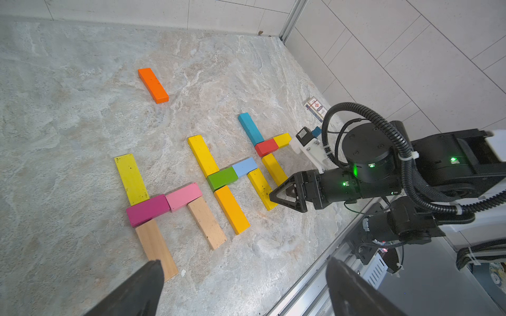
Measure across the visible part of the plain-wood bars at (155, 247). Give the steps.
Physical size ≈ 8.7 cm
Edges: (144, 223), (169, 278)
Size in pixels = √((169 − 144)² + (278 − 223)²) = 60 px
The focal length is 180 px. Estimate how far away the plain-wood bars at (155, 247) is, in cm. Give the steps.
Depth = focal length × physical size / size in pixels = 180 × 8.7 / 60 = 26.1 cm
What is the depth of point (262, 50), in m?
0.68
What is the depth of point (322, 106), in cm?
63.8
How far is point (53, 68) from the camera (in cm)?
33.7
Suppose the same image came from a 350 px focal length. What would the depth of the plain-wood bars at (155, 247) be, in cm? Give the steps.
Depth = focal length × physical size / size in pixels = 350 × 8.7 / 60 = 50.7 cm
